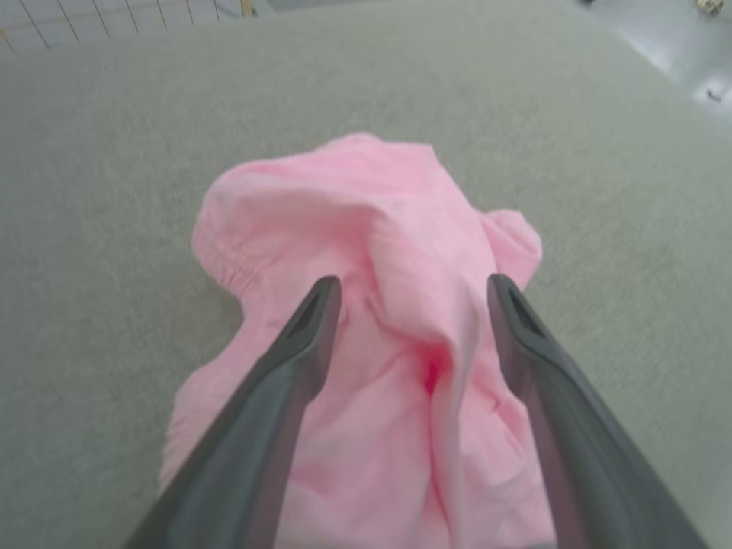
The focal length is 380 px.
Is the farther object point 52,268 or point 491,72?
point 491,72

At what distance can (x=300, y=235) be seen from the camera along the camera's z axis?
0.467 feet

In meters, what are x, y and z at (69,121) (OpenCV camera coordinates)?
(-0.175, -0.090, 0.223)

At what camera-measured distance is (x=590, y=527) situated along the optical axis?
0.169ft

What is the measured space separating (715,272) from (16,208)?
1.486 ft

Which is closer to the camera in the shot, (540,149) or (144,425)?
(144,425)

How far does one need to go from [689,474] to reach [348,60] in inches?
14.48

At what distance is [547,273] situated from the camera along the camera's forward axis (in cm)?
22.8

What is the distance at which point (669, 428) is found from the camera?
0.205 m

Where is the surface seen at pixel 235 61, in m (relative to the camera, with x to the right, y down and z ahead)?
(-0.096, -0.157, 0.271)

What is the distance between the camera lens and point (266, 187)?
139 mm

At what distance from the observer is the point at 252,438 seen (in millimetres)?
66

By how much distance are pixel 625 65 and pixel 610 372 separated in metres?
0.378

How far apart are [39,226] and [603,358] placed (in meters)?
0.315

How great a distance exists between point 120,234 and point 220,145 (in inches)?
3.04

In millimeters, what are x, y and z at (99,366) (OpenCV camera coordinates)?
(-113, 39, 166)

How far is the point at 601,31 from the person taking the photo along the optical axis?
404 mm

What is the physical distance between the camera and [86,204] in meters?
0.198

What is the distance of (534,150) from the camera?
27.6 cm

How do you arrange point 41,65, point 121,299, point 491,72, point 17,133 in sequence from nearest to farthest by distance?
point 121,299 → point 17,133 → point 41,65 → point 491,72

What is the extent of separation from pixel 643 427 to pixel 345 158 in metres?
0.226

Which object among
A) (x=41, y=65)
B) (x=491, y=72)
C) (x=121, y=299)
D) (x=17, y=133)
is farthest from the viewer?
(x=491, y=72)

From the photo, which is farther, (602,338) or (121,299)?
(602,338)
